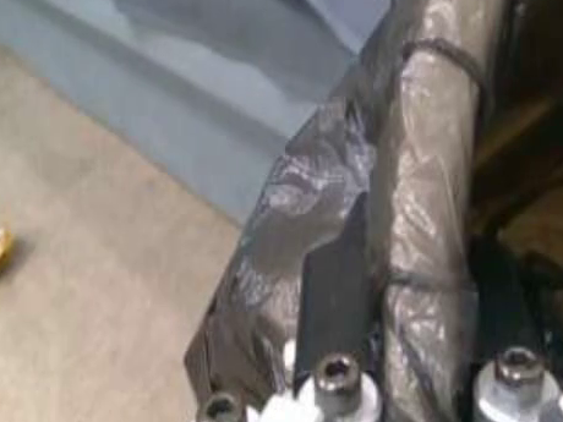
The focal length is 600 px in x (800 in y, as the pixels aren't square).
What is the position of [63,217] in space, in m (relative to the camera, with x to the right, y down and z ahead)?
(-0.313, 0.007, 0.907)

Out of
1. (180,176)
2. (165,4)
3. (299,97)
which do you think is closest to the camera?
(299,97)

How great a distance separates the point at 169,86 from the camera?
2.520 ft

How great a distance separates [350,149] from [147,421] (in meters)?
0.524

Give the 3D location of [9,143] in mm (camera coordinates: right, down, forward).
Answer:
(-466, -87, 1088)

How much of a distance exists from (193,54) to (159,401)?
0.274 metres

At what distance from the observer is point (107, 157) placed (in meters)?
0.990

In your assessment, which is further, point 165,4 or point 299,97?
point 165,4

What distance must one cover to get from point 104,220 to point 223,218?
0.177 metres

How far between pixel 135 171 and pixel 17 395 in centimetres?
32.6

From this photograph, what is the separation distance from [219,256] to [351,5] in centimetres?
39.0

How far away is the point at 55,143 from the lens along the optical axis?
3.458 ft

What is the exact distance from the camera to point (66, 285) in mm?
803

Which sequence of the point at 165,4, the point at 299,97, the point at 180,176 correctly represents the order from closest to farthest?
the point at 299,97, the point at 165,4, the point at 180,176

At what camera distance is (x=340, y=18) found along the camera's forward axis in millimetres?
450

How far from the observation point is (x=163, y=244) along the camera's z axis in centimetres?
81.9

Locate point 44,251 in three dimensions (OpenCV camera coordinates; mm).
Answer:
(-322, 42, 862)

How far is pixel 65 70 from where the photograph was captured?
1068mm

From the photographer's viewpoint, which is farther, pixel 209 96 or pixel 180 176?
pixel 180 176

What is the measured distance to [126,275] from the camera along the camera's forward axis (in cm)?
79.2

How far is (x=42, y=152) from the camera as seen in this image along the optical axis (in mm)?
1045

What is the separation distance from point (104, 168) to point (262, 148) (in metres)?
0.405
